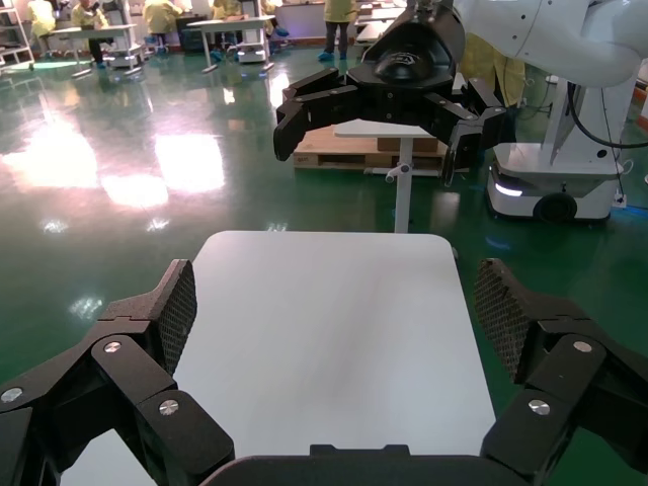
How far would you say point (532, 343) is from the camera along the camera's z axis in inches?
4.88

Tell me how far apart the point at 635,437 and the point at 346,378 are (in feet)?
1.916

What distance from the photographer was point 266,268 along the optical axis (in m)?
0.864

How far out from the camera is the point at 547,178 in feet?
6.825

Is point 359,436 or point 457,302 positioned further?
point 457,302

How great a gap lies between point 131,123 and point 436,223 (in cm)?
276.0

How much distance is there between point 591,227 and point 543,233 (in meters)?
0.272

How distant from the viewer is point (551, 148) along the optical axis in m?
2.067

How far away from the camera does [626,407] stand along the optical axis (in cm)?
10.0

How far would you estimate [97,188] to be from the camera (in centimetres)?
263.6

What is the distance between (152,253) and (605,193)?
7.096 ft

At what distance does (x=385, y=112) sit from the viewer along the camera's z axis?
0.330 meters

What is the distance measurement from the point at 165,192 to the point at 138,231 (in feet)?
1.396

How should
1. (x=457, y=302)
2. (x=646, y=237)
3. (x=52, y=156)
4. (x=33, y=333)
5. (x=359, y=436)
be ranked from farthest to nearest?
(x=52, y=156), (x=646, y=237), (x=33, y=333), (x=457, y=302), (x=359, y=436)

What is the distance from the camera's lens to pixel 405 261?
0.926 m

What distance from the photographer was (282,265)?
0.877 meters

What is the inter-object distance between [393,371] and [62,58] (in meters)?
6.822

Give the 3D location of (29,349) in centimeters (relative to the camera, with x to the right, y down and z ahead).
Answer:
(-111.6, 40.6, 159.3)

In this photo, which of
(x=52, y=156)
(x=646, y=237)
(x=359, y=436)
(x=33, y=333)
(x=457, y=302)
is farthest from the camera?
(x=52, y=156)

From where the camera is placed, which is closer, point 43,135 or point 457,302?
point 457,302

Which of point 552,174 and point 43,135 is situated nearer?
point 552,174

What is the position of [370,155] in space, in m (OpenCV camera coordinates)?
(0.282, -0.545, 2.779)

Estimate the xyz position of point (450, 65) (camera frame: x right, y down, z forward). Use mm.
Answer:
(89, -126, 319)
